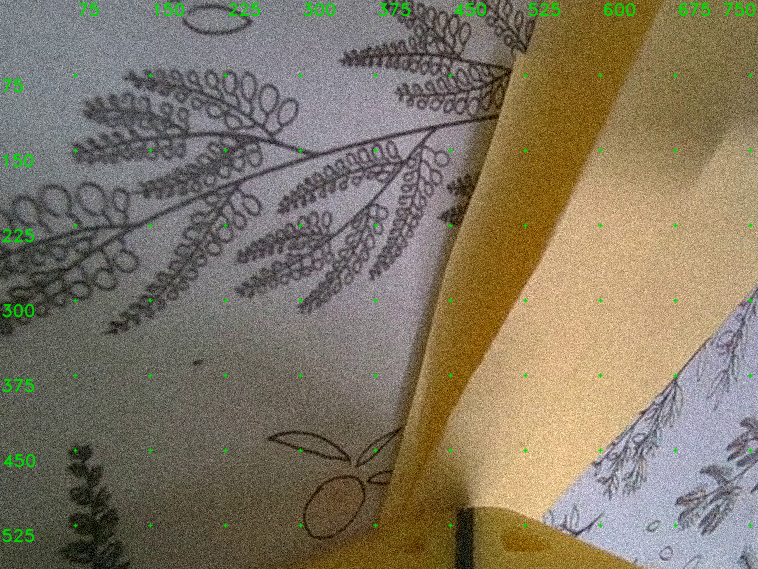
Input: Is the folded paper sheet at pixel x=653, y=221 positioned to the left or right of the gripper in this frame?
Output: right
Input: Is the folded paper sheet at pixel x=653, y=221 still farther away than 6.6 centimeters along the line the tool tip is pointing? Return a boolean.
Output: false
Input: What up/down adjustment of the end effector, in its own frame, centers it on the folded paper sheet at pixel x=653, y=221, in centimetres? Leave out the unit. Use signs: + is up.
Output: 3.4
